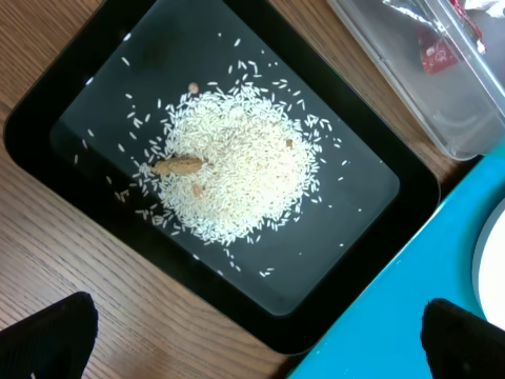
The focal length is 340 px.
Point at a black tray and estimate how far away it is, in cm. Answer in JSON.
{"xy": [286, 306], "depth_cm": 30.6}
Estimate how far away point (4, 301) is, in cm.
27.0
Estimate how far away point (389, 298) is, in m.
0.319
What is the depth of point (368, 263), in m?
0.282
